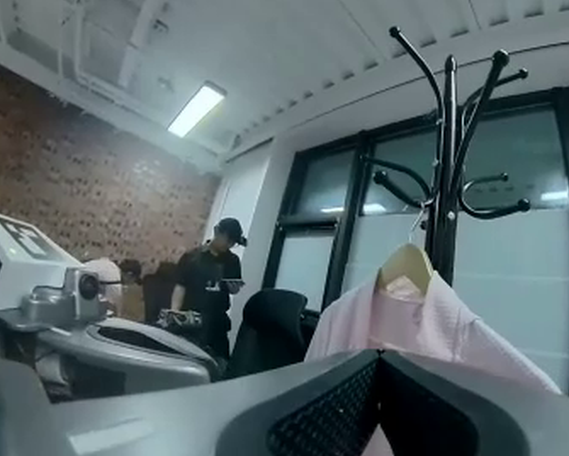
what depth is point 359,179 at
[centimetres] Roughly 204.6 cm.
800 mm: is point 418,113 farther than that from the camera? Yes.
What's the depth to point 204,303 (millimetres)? Looks like 1810 mm.
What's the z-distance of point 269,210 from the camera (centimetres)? Looks like 268.9 cm.
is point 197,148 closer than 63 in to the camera No.
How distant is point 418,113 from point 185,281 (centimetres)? 213.0 cm
